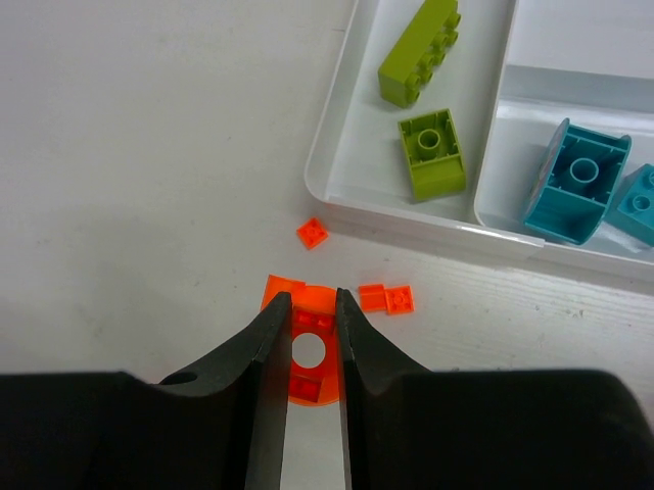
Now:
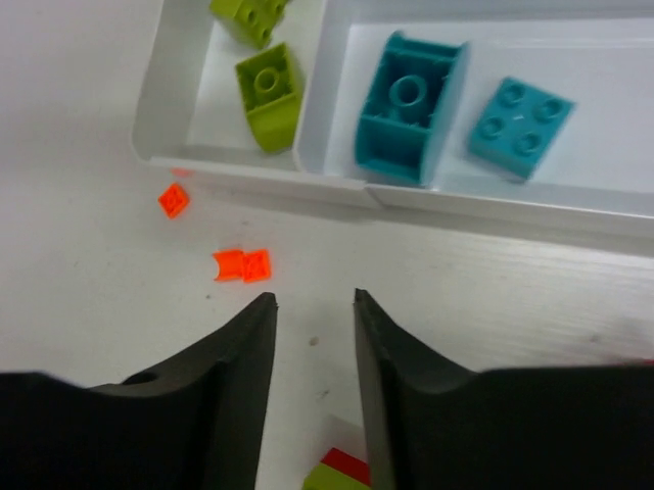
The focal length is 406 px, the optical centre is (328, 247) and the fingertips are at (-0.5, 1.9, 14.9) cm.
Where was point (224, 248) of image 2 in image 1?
[365, 281]
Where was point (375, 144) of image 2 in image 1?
[547, 209]
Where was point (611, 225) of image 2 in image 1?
out of view
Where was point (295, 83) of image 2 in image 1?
[458, 145]
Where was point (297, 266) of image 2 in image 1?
[440, 303]
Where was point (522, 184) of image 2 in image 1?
[647, 250]
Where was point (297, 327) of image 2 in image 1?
[442, 356]
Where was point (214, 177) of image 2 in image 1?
[371, 216]
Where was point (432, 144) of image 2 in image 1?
[600, 215]
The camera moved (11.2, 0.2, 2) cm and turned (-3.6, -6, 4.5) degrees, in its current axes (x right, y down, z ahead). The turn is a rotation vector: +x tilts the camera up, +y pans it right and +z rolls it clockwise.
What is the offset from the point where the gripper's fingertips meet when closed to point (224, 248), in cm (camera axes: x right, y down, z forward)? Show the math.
Same point in image 1: (365, 281)
Lens distortion: small
Corrected for the turn = (365, 281) rotated by (3.6, 6, -4.5) degrees = (410, 251)
Disparity in x = 410 - 224 = 186 px
Pixels from centre = 410 - 328 = 82 px
Depth = (focal length * move right - pixels from centre * move ahead) / disparity = (406 * 11.2 - 82 * 2) / 186 = (4547.2 - 164) / 186 = 4383.2 / 186 = 23.6 cm
Right of the camera = (x - centre x) * depth / focal length = (224 - 328) * 23.6 / 406 = -6.0 cm
Down from the camera = (y - centre y) * depth / focal length = (248 - 247) * 23.6 / 406 = 0.1 cm
From the fingertips = (right, down, depth) - fingertips = (-6.0, 0.1, 23.6) - (-0.5, 1.9, 14.9) = (-5.5, -1.8, 8.7) cm
Between the fingers? no
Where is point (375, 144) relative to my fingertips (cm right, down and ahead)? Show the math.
Same point in image 1: (547, 209)
Lens distortion: small
Corrected for the turn = (547, 209) rotated by (3.6, 6, -4.5) degrees = (603, 160)
Disparity in x = 603 - 375 = 228 px
Pixels from centre = 603 - 328 = 275 px
Depth = (focal length * move right - pixels from centre * move ahead) / disparity = (406 * 11.2 - 275 * 2) / 228 = (4547.2 - 550) / 228 = 3997.2 / 228 = 17.5 cm
Right of the camera = (x - centre x) * depth / focal length = (375 - 328) * 17.5 / 406 = 2.0 cm
Down from the camera = (y - centre y) * depth / focal length = (144 - 247) * 17.5 / 406 = -4.4 cm
From the fingertips = (right, down, depth) - fingertips = (2.0, -4.4, 17.5) - (-0.5, 1.9, 14.9) = (2.5, -6.3, 2.6) cm
Between the fingers? no
